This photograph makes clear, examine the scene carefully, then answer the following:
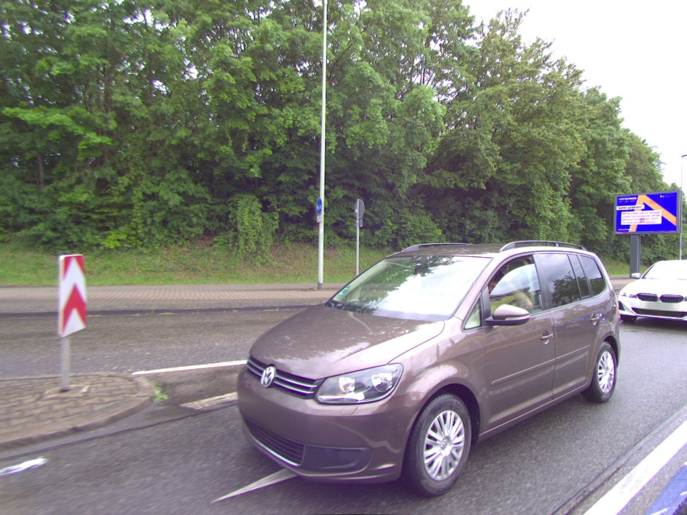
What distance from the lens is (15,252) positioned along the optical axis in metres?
16.5

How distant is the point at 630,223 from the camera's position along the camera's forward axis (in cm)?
2933

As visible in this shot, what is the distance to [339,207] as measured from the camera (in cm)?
2187

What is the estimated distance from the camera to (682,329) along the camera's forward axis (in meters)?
8.47

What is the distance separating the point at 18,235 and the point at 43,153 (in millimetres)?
3493

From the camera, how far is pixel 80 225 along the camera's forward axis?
16958 millimetres

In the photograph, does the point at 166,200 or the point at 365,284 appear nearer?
the point at 365,284

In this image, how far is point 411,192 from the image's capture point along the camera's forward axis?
26.3 metres

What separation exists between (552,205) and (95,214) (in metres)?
24.6

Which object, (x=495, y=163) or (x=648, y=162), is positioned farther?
(x=648, y=162)

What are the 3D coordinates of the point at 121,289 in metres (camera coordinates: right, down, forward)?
(-6.92, 0.96, 13.53)

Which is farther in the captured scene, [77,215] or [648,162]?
[648,162]

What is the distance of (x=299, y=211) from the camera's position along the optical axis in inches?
937

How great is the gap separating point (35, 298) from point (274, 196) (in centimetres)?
1018

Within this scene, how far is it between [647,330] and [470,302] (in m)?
6.44

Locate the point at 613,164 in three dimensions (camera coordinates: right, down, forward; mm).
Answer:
(20057, -6644, 30937)

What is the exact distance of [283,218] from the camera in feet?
70.5

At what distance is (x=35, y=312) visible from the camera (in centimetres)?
971

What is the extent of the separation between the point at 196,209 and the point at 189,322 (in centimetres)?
1035

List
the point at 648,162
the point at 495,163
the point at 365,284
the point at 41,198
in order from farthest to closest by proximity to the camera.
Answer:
1. the point at 648,162
2. the point at 495,163
3. the point at 41,198
4. the point at 365,284

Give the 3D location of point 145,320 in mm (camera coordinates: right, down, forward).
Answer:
(-4201, 1286, 9201)

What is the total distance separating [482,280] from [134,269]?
54.2 ft

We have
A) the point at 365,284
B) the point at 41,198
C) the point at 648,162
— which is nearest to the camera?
the point at 365,284
